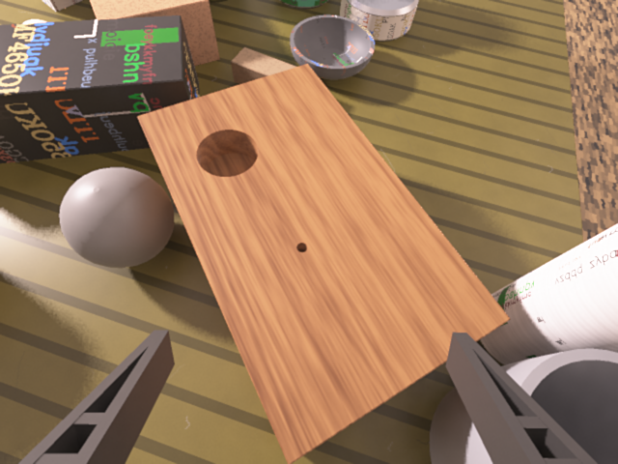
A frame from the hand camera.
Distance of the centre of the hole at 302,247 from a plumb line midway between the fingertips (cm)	5.8 centimetres
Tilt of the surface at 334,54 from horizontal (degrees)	0 degrees
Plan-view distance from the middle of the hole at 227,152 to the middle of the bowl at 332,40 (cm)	20.8 centimetres
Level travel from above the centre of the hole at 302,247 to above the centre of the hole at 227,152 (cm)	7.5 centimetres
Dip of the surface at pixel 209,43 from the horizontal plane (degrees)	90 degrees
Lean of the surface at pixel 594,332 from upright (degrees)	0 degrees
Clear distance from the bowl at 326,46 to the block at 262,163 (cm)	7.0 centimetres
